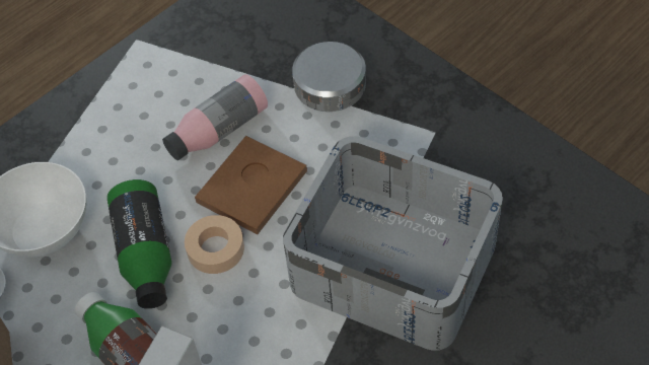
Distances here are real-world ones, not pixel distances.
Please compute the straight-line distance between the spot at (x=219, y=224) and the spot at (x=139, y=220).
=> 86 mm
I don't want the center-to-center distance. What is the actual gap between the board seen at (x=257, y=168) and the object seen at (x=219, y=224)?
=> 7 mm
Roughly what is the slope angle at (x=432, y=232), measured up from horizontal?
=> 0 deg
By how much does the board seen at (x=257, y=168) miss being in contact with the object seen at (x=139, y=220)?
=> 39 mm
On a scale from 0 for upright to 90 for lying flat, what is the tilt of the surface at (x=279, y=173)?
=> 90 deg
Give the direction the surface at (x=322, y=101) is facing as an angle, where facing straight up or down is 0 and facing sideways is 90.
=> 89 deg
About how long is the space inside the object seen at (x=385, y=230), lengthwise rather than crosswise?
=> 165 mm
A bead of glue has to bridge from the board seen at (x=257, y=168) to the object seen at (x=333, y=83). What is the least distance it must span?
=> 75 mm
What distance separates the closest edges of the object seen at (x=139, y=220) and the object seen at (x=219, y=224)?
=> 17 mm
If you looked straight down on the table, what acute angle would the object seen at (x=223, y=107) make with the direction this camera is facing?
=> 53 deg
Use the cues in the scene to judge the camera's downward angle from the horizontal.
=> 55 deg
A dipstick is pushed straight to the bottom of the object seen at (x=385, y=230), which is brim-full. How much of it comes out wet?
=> 79 mm
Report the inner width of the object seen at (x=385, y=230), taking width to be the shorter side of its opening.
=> 139 mm
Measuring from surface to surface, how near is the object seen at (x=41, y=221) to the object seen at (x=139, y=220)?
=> 22 mm
